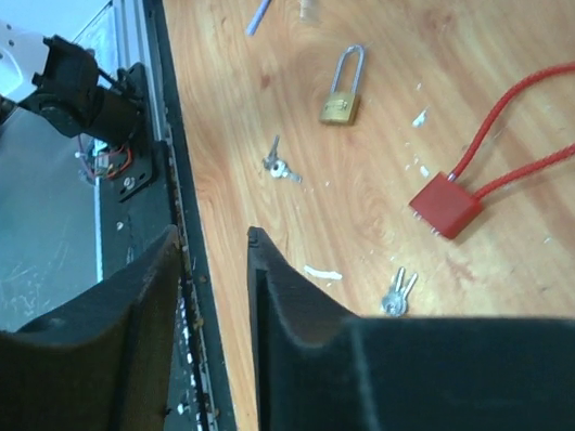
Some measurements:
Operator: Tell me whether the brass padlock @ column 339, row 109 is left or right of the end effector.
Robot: Going by the photo, right.
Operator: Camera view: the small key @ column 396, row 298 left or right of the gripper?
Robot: Right, no doubt.
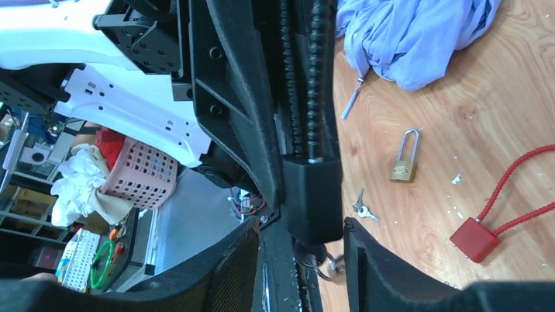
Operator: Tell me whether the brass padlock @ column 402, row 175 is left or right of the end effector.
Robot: Going by the photo, right.
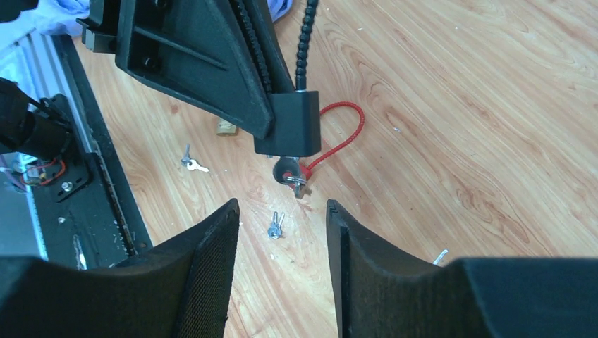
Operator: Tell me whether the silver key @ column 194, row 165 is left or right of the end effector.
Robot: Going by the photo, left.
